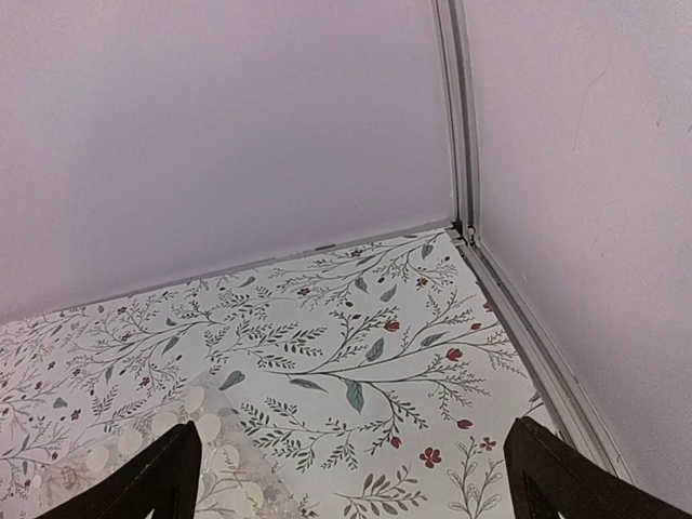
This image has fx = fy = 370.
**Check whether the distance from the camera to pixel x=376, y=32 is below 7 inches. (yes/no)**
no

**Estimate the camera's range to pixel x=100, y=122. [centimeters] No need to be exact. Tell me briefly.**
The camera is separated from pixel x=100, y=122 by 41 centimeters.

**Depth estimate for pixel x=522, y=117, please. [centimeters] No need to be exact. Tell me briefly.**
In this image, the depth of pixel x=522, y=117 is roughly 32 centimeters.

